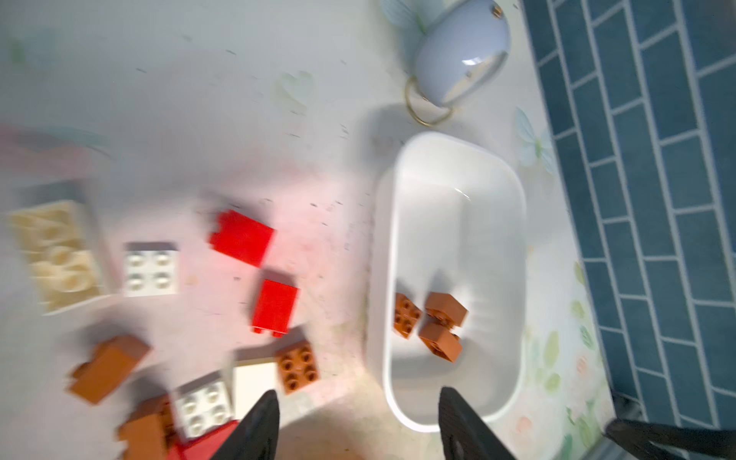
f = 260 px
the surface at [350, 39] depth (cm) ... 28.5
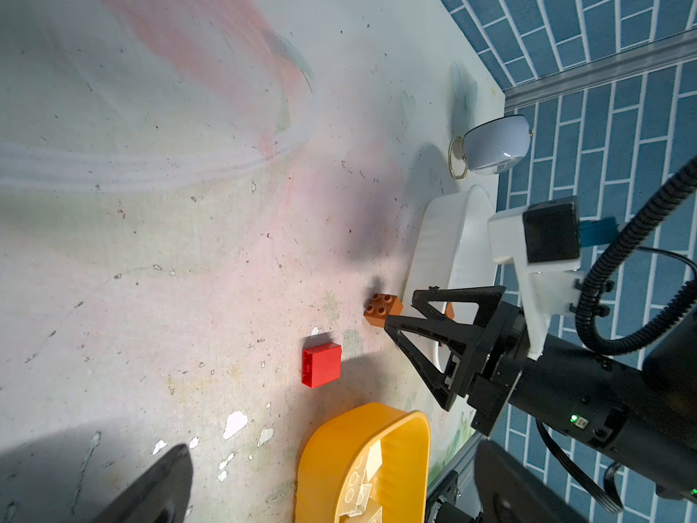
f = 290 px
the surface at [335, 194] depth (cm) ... 29.7
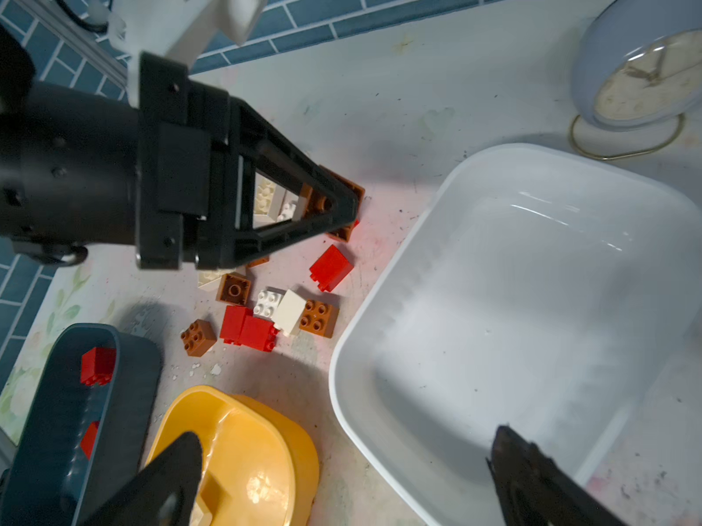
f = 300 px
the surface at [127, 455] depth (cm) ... 33.6
